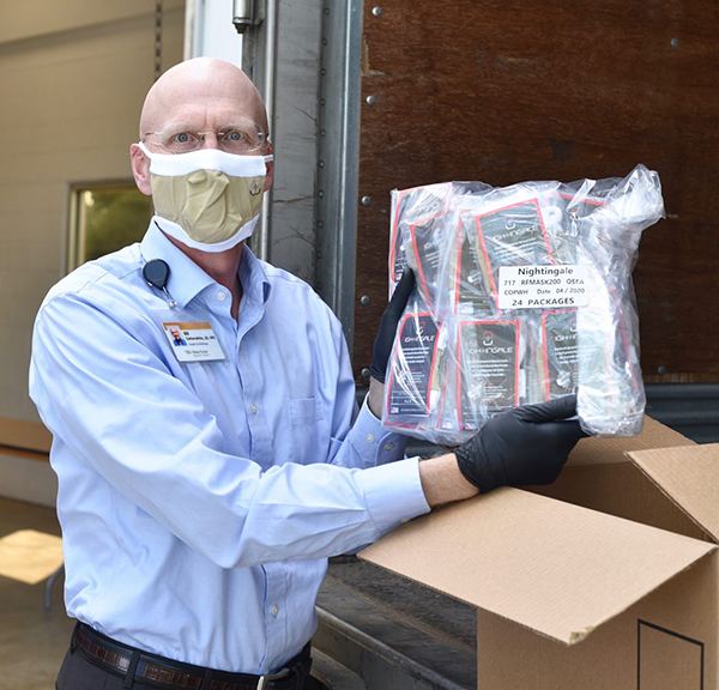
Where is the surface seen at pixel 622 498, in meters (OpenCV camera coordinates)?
(0.38, 0.22, 1.19)

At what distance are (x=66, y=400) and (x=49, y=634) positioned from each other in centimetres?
321

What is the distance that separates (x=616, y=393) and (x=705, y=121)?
1.87 meters

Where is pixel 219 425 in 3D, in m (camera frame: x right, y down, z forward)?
(-0.24, 0.14, 1.40)

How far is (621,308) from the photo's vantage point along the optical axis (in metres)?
1.13

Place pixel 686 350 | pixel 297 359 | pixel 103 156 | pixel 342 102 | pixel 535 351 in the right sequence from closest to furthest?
pixel 535 351 → pixel 297 359 → pixel 342 102 → pixel 686 350 → pixel 103 156

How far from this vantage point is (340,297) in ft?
7.25

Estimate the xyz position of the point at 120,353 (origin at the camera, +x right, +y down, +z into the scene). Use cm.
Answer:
(-36, 1, 123)

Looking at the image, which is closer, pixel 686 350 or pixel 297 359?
pixel 297 359

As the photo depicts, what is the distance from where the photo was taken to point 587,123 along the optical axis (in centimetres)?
241

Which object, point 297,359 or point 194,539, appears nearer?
point 194,539

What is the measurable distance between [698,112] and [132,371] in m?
2.11

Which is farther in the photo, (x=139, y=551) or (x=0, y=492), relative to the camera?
(x=0, y=492)

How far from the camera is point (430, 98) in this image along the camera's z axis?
7.25 ft

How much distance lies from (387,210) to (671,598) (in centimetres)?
143

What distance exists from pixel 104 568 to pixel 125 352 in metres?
0.38

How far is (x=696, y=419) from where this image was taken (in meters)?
2.60

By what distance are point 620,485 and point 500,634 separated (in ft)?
0.92

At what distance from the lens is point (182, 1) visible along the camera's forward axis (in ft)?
18.7

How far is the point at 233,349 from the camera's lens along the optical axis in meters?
1.48

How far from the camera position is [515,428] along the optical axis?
1069mm

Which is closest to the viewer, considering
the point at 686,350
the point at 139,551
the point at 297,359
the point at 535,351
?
the point at 535,351

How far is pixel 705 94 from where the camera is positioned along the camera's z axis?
2.60 metres
